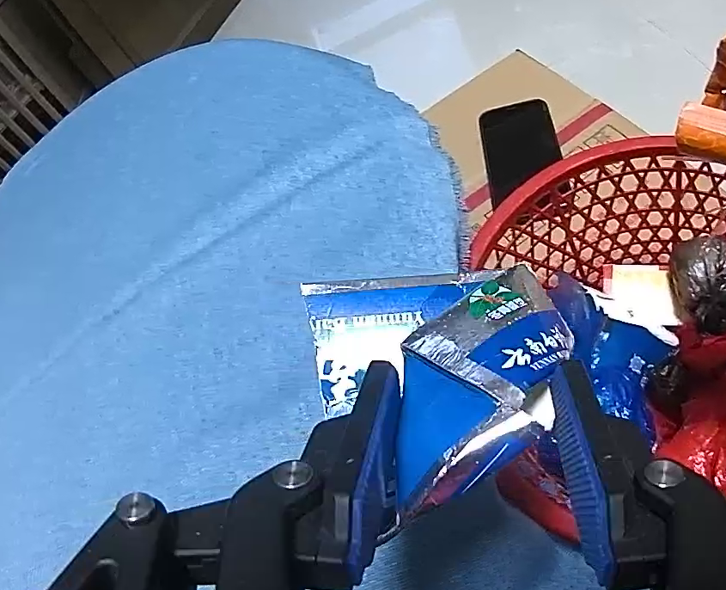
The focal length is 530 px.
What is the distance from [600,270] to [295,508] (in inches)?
12.92

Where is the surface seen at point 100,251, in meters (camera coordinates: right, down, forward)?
(-0.222, -0.030, 0.403)

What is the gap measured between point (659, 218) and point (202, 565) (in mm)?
343

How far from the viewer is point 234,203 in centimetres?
34.3

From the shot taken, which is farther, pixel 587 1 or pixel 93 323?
pixel 587 1

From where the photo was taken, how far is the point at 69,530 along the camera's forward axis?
28.5 cm

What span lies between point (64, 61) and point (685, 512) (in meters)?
2.321

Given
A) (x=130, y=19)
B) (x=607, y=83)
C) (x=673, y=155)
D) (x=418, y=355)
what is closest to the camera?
(x=418, y=355)

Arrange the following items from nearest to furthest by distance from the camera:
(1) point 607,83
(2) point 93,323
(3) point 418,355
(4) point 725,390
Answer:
(3) point 418,355 → (4) point 725,390 → (2) point 93,323 → (1) point 607,83

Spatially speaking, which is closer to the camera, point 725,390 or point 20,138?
point 725,390

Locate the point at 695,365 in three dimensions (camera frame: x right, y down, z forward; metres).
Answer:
(0.176, 0.042, 0.241)

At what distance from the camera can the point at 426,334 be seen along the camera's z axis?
0.134 metres

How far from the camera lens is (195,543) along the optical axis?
77mm

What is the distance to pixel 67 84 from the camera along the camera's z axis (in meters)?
1.776

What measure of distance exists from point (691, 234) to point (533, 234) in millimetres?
119

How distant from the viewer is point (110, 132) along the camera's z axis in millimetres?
518

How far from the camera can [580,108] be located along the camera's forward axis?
47.7 cm

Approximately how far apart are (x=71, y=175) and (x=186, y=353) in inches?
13.82

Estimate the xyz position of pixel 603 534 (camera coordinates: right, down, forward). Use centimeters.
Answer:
(3.5, 3.8, 6.9)

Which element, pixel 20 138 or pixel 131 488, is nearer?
pixel 131 488

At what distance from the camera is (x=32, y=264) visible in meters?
0.467

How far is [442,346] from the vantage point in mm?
130

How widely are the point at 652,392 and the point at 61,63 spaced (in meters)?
2.252
